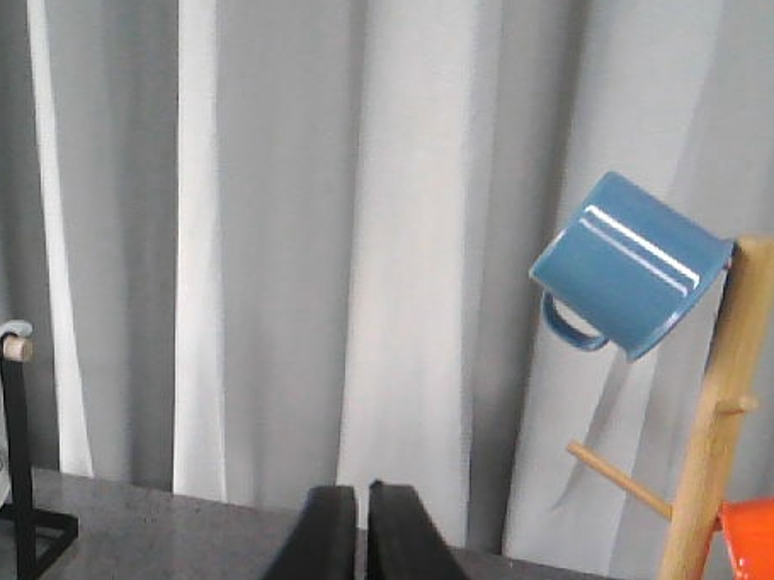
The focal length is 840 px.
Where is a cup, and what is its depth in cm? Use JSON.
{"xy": [630, 266], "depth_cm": 37.7}
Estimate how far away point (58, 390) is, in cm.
68.8
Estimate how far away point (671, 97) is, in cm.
48.9
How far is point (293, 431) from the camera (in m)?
0.67
